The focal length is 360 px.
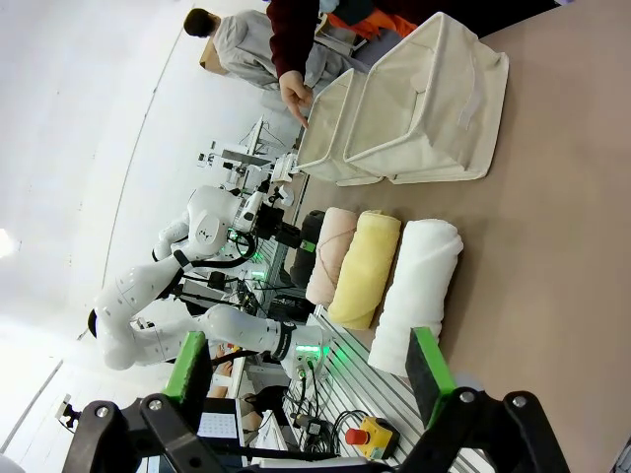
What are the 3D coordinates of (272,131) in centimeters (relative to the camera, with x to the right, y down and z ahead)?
(-59.0, -149.6, 460.0)

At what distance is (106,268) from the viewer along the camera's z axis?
14.242ft

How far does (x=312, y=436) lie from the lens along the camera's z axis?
3.212 ft

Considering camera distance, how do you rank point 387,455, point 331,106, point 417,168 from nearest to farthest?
point 417,168, point 387,455, point 331,106

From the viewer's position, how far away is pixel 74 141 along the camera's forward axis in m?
3.792

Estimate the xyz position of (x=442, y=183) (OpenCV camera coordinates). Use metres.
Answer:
(0.206, -0.098, 0.559)

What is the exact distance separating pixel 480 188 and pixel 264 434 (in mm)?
1313

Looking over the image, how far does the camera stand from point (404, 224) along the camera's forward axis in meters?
0.639

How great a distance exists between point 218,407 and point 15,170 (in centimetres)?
456.7

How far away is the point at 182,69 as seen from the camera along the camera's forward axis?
407.4cm

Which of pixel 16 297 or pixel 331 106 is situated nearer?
pixel 331 106

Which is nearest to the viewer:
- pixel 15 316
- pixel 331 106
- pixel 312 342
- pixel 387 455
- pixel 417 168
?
pixel 417 168

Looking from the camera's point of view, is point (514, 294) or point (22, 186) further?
point (22, 186)

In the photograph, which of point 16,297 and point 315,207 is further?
point 16,297

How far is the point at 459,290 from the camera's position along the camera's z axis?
462 mm

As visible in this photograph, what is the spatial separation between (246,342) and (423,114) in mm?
854

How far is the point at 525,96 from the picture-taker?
0.412 metres

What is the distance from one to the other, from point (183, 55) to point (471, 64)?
4.630 meters

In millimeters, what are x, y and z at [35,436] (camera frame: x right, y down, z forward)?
(-2403, 1647, 2040)

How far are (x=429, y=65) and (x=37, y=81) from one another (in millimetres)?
5126

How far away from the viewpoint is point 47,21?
316.5cm

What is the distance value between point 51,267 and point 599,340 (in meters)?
5.489

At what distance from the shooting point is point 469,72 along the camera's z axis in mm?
434
